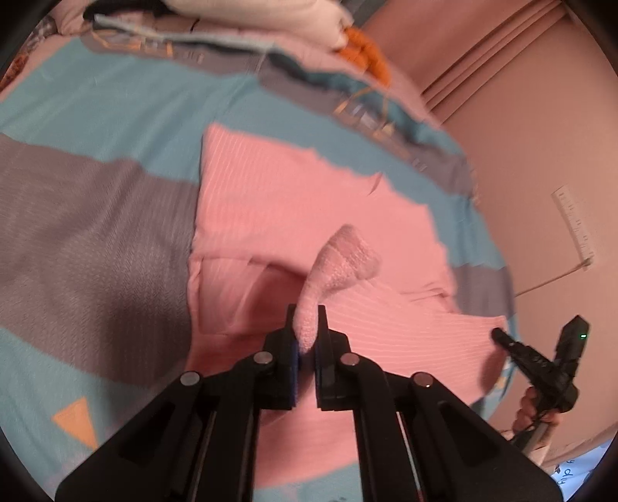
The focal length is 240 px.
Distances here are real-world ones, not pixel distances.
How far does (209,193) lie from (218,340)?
111mm

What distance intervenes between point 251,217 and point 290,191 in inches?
2.46

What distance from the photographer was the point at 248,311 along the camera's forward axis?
155 millimetres

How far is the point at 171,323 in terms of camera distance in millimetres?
127

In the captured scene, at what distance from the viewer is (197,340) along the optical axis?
128 mm

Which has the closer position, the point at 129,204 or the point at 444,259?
the point at 129,204

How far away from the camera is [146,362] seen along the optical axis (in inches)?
4.17

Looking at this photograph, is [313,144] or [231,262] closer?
[231,262]

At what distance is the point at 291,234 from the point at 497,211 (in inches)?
52.40

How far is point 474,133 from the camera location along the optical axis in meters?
1.119

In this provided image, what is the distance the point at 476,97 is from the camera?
1054 mm

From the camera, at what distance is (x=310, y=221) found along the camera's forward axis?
22.9cm

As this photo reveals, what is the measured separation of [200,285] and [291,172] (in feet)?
0.532

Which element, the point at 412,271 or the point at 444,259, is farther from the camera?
the point at 444,259

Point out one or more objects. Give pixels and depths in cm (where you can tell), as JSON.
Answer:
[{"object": "pink ribbed garment", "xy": [293, 201], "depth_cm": 23.1}, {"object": "power strip", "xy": [575, 224]}]

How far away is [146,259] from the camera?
13.4cm

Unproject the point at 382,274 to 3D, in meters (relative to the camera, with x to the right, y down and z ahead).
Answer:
(0.079, 0.024, 0.248)

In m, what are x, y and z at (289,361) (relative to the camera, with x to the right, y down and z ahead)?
(-0.007, 0.039, 0.077)
